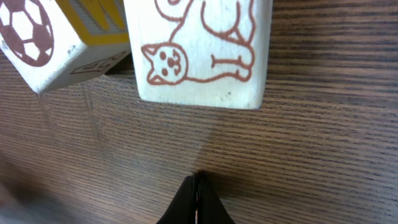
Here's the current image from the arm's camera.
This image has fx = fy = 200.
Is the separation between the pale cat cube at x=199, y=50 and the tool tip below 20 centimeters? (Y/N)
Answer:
Y
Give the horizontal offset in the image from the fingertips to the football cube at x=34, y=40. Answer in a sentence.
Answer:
The TCP must translate sideways to align with the football cube at x=34, y=40, by 0.05 meters left.
